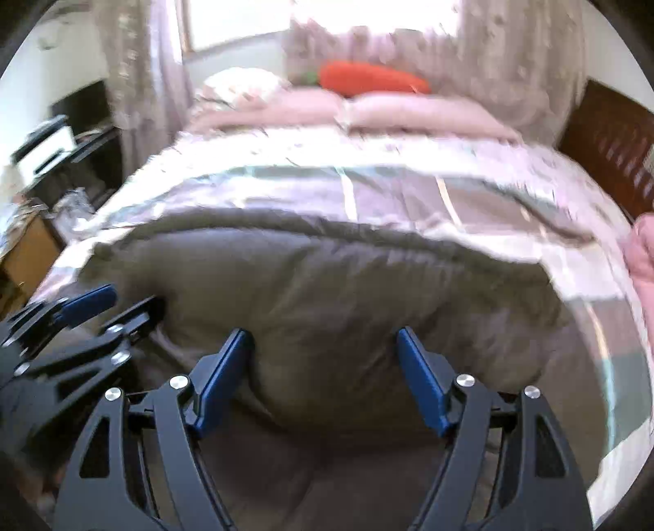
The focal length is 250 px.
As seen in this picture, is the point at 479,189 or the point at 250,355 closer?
the point at 250,355

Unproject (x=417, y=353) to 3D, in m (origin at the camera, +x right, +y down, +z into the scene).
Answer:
(0.038, 0.034, 0.091)

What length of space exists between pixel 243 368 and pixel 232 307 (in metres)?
0.034

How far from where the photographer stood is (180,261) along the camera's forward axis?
13.8 centimetres

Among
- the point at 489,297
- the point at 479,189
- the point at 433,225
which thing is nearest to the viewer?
the point at 489,297

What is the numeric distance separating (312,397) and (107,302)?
16.5 cm

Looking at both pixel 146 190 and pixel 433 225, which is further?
pixel 146 190

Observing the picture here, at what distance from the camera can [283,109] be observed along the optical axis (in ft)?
2.776

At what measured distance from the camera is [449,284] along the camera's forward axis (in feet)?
0.467

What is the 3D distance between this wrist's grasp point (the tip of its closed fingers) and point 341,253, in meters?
0.047

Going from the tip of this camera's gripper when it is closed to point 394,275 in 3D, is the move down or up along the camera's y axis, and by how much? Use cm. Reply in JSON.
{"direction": "up", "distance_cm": 3.2}

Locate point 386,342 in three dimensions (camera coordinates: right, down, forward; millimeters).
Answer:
(32, 38, 120)

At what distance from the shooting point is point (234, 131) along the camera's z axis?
2.852ft

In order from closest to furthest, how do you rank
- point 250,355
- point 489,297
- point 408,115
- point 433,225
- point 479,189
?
point 250,355
point 489,297
point 433,225
point 479,189
point 408,115

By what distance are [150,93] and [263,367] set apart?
171.0 cm

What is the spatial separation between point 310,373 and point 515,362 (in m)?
0.128

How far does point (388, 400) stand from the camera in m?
0.109

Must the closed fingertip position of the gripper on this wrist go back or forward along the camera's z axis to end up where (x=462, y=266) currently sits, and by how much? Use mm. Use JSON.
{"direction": "forward", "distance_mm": 27}

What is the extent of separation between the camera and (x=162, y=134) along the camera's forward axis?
112.6 centimetres

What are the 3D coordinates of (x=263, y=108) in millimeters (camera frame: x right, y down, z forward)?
(-237, -640, 850)

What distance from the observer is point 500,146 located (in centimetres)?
70.4

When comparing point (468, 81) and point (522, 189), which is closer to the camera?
point (522, 189)

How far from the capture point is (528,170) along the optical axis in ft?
1.907

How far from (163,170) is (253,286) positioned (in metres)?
0.808

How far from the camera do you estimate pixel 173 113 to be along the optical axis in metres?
1.154

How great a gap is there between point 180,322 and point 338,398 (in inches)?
3.80

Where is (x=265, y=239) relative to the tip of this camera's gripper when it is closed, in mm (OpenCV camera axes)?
(-34, -53, 14)
